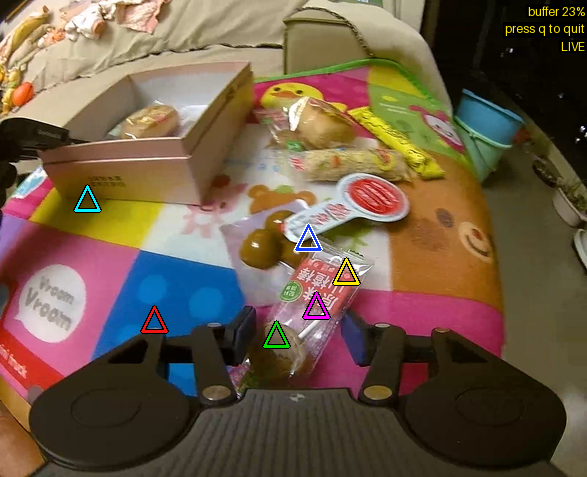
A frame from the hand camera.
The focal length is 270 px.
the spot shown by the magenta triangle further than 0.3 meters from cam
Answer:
No
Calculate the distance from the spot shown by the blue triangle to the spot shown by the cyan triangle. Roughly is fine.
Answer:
0.23 meters
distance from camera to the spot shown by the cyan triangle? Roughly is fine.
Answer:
0.22 meters
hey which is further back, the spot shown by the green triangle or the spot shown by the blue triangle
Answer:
The spot shown by the blue triangle
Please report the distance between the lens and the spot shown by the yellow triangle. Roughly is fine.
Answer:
0.16 meters
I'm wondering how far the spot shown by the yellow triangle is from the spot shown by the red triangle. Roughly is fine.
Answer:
0.13 meters
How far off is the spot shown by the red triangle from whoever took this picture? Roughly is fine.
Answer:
0.16 meters
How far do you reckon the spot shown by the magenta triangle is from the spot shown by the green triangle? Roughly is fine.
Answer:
0.03 meters
